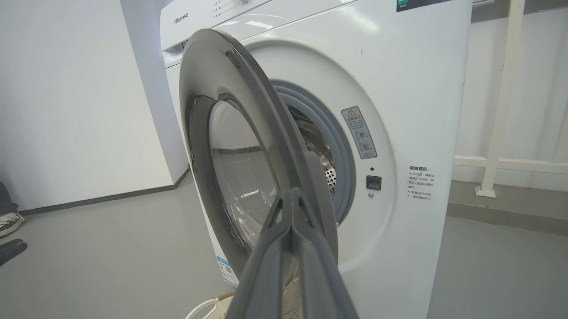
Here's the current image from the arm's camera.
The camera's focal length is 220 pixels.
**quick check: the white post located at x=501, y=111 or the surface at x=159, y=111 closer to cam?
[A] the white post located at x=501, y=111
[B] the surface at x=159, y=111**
A

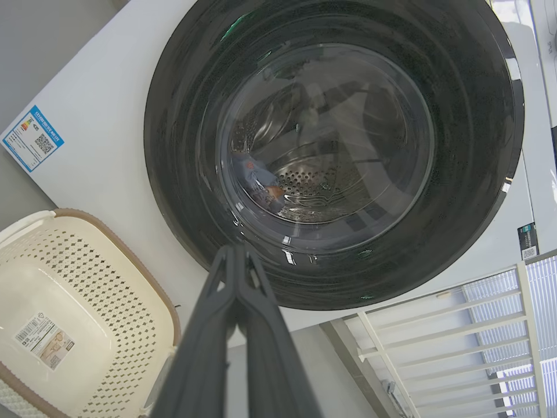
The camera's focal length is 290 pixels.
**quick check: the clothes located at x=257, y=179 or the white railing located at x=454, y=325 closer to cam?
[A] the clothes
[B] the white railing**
A

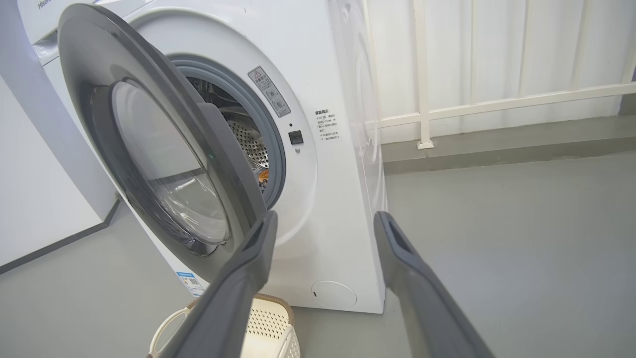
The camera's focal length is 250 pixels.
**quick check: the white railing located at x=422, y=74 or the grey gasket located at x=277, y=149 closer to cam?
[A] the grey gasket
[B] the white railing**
A

